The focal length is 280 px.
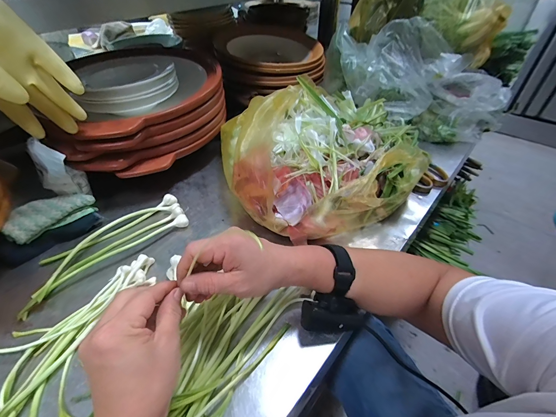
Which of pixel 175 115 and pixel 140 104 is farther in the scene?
pixel 140 104

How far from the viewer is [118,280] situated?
38.4cm

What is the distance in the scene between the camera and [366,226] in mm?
484

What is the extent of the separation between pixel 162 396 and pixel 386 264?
0.27 metres

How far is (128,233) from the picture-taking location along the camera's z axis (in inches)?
19.10

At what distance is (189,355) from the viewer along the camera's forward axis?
1.026 ft

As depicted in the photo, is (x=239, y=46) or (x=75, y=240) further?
(x=239, y=46)

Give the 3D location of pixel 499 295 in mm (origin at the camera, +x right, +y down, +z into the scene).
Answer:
(222, 87, 276)

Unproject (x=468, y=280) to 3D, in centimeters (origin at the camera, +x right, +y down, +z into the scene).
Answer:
(21.9, 8.3, 31.7)

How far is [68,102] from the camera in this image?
40.5 centimetres

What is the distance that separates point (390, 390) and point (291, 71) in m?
0.73

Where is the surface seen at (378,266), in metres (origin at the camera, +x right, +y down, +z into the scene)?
(0.124, 0.071, 0.338)

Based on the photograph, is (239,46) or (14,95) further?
(239,46)

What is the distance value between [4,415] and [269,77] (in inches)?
31.65

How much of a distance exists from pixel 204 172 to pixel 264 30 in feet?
2.54

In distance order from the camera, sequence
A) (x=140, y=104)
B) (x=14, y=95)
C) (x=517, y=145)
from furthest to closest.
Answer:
(x=517, y=145), (x=140, y=104), (x=14, y=95)

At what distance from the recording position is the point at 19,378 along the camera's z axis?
314 mm

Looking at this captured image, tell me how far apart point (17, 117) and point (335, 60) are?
658mm

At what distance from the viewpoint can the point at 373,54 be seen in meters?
0.64

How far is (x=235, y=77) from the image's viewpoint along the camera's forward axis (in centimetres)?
83.3

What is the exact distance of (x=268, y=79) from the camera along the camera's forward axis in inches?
30.82

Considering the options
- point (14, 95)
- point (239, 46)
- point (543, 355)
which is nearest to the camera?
point (543, 355)

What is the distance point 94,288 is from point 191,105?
1.246 ft
